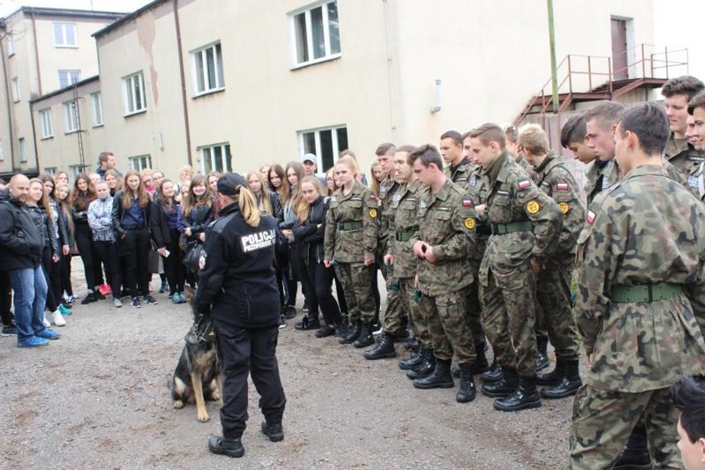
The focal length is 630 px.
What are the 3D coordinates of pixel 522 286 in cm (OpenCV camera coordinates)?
(127, 39, 472)

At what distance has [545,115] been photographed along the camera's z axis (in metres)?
14.2

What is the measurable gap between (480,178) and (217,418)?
303 cm

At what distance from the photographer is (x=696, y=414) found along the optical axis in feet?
6.62

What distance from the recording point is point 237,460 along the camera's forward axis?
431 centimetres

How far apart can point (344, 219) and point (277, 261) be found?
1757mm

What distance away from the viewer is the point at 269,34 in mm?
15875

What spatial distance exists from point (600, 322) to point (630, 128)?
95 centimetres

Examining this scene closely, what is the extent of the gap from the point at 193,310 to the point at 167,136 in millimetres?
17283

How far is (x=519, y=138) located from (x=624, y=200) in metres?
2.47

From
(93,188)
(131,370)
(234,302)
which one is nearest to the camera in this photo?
(234,302)

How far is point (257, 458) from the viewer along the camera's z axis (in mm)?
4328

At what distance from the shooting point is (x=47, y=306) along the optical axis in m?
8.62

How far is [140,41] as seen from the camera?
69.4 feet

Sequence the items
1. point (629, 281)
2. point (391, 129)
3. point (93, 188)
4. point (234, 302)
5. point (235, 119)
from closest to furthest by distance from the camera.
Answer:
point (629, 281) → point (234, 302) → point (93, 188) → point (391, 129) → point (235, 119)

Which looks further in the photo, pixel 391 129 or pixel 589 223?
pixel 391 129

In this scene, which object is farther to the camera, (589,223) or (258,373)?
(258,373)

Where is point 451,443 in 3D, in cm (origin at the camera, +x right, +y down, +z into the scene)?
(68, 143, 434)

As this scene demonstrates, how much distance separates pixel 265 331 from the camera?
4.48 meters

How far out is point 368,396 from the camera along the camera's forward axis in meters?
5.32

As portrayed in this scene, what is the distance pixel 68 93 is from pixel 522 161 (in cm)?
2724

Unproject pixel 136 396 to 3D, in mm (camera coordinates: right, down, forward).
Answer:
(-1940, 1450, 5691)

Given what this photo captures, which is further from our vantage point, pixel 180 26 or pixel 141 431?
pixel 180 26
